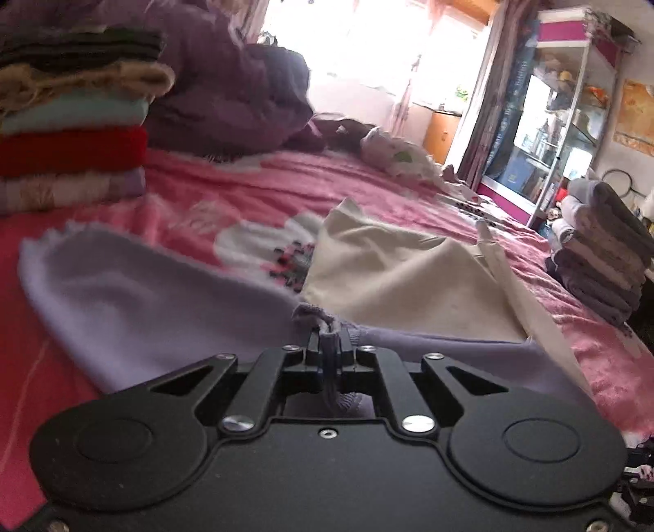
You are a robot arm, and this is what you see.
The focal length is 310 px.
From this vantage point, how far off is the spot at (287, 213), in centimeters? Around 35.9 cm.
Depth order question: does the spot at (400, 240) come after the spot at (415, 29) going away from the camera? Write 1 for yes and 0 for no. 0
Depth to the spot at (185, 378), please. (Unit: centimeters) Around 7.7 cm.
How far back from the lens is the spot at (204, 316), in centimeters? Around 18.5 cm.
What is the distance between the camera and the spot at (433, 204), in centimeters? Around 64.1 cm.
From the spot at (433, 204), how far is the spot at (185, 378), in centimeters? Around 64.7 cm.
How far does the spot at (294, 176) lie from the point of view of this shot, in centimeters? Around 52.6 cm.
